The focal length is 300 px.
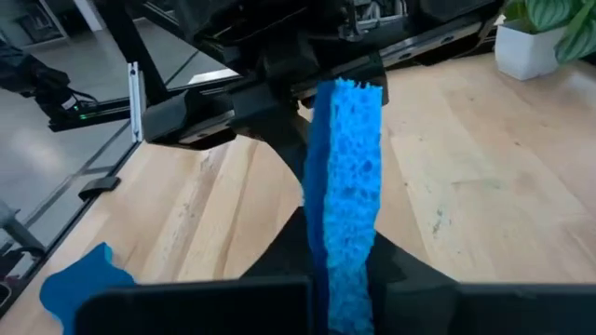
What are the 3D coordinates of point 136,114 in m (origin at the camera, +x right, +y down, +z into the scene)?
(-0.306, -0.103, 0.563)

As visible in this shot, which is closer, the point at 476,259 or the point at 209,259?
the point at 476,259

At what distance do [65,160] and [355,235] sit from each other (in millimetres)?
3151

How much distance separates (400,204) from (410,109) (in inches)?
7.52

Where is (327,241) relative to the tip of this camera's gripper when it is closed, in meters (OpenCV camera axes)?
(-0.004, -0.002, -0.041)

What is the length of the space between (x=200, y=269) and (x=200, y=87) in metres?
0.452

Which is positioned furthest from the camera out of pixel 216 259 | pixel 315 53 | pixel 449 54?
pixel 216 259

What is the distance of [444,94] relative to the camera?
0.452 m

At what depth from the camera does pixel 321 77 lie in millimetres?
148

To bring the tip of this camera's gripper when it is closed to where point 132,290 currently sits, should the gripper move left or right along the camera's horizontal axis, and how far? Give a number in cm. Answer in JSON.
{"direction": "left", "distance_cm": 3.0}

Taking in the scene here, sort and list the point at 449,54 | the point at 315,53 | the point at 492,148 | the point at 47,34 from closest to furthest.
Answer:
the point at 315,53 → the point at 449,54 → the point at 492,148 → the point at 47,34

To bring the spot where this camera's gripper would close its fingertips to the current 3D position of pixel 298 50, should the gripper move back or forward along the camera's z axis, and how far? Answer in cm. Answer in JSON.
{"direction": "forward", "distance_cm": 2.2}

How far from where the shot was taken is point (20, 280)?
330 millimetres

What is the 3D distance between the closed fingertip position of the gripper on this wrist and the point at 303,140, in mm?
54

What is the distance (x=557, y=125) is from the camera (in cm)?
34.8

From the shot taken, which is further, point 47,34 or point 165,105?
point 47,34

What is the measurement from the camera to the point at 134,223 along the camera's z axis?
0.375 meters

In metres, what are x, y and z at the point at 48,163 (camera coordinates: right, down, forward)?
(-2.137, -0.054, 2.549)

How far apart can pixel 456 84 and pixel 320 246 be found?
0.487 metres

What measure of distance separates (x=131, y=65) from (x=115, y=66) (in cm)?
384.0

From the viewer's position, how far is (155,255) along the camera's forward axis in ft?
1.068

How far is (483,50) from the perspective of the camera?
1.714 ft

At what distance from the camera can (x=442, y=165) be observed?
339 mm

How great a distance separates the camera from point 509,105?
39.7 cm

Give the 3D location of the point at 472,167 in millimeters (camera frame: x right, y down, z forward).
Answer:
(188, -2, 325)

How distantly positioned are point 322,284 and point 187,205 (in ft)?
1.134
